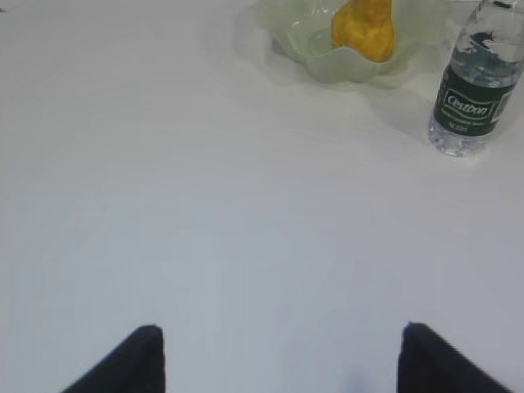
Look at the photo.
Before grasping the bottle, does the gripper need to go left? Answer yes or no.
No
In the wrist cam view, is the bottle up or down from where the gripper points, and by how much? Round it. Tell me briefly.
Estimate: 4 centimetres up.
